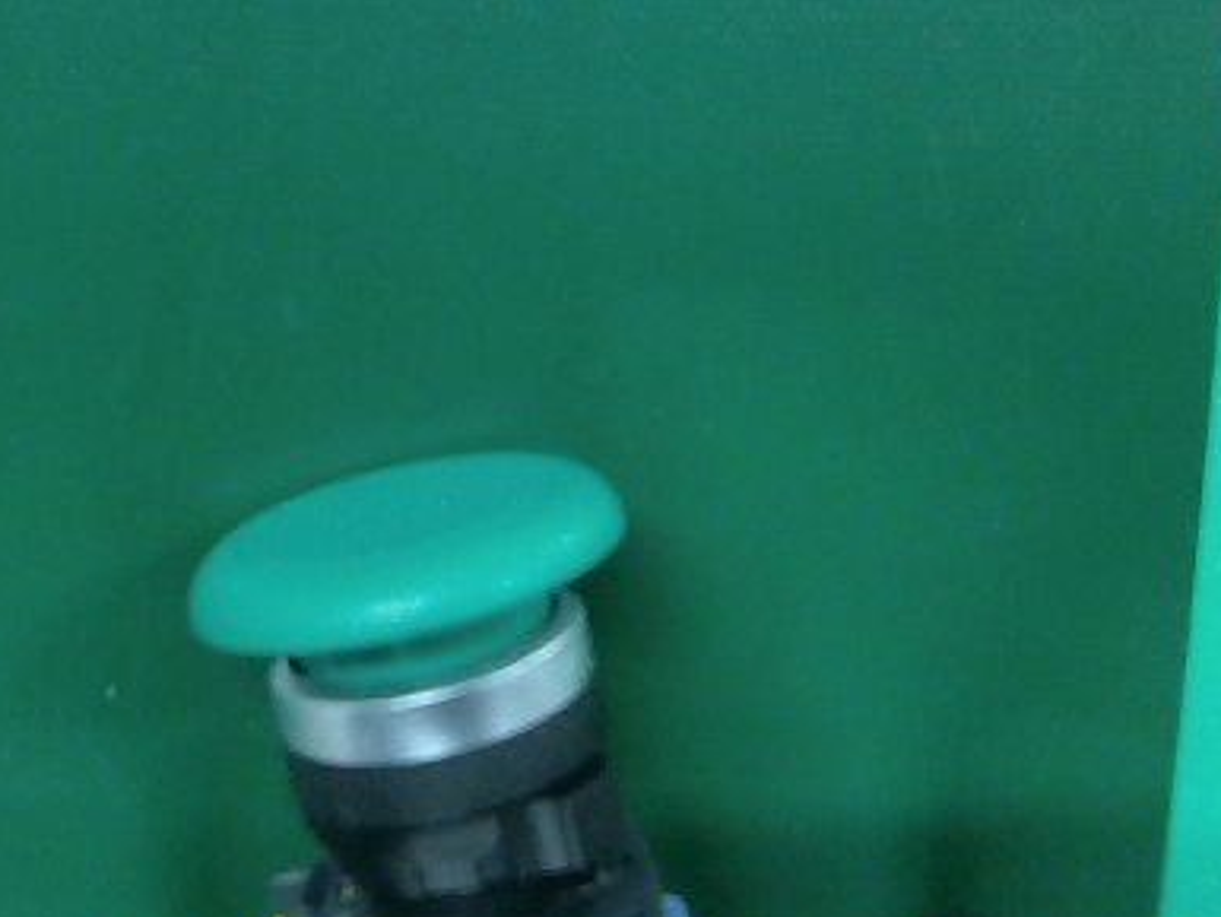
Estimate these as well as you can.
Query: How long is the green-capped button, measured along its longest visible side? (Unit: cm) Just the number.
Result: 4.1
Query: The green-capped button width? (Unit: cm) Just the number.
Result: 2.0
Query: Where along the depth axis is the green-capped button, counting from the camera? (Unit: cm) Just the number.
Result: 12.8
